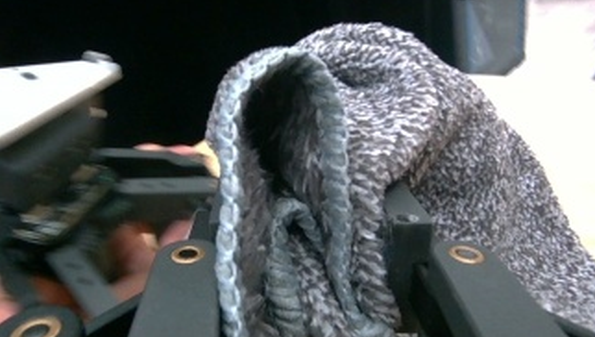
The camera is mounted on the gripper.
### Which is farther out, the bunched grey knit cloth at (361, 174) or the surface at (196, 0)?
the surface at (196, 0)

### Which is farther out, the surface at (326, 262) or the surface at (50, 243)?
the surface at (50, 243)

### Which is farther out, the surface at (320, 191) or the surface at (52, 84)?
the surface at (52, 84)

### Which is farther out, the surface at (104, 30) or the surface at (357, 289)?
the surface at (104, 30)

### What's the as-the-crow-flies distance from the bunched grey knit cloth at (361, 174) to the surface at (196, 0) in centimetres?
109.9cm

